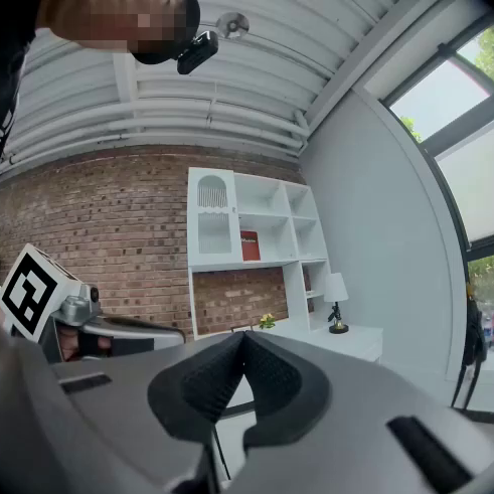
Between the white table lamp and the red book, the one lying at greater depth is the red book.
